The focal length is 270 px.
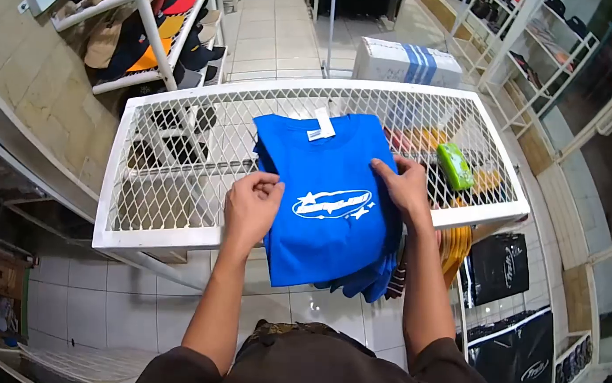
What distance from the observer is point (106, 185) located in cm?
47.1

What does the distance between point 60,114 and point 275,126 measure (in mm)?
589

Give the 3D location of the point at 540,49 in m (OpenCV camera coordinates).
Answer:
(2.141, -1.326, 1.518)

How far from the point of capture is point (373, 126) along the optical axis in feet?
1.74

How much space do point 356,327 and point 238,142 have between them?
1203 millimetres

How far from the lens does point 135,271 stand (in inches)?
52.19

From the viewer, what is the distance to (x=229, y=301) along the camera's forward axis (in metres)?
0.34

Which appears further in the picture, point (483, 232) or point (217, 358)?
point (483, 232)

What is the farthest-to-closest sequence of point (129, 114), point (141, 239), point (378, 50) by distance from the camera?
point (378, 50) > point (129, 114) > point (141, 239)

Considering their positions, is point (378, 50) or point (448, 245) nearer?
point (448, 245)

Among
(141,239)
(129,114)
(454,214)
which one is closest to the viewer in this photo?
(141,239)

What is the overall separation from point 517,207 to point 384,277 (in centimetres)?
40.1

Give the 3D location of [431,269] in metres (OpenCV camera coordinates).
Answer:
(0.188, 0.115, 0.365)

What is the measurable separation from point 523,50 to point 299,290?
106.24 inches

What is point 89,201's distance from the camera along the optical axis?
1.948 feet

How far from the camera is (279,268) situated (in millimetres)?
434

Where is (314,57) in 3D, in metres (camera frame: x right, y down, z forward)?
(0.080, -1.199, 2.225)

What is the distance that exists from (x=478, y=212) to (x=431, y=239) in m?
0.22

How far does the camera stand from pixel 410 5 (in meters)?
2.89

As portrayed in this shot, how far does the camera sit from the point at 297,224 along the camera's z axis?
448 mm

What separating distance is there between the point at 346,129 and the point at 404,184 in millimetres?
186

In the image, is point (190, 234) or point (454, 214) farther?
point (454, 214)

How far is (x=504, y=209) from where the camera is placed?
503mm
